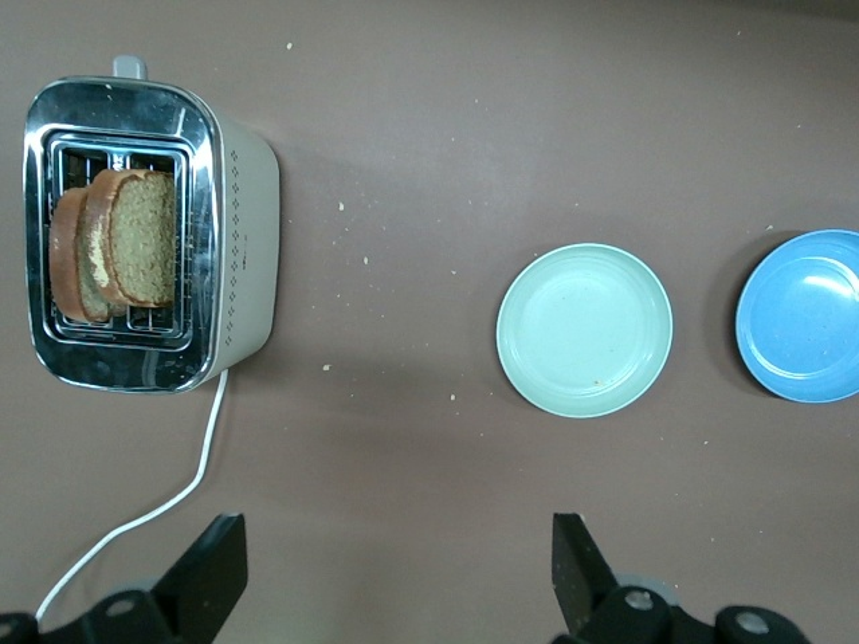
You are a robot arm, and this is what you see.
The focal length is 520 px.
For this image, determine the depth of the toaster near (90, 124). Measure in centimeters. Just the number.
39.2
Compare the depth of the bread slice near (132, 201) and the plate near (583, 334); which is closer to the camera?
bread slice
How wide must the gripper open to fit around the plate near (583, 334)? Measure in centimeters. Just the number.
19.7
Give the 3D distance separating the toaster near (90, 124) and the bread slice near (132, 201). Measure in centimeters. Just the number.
7.3
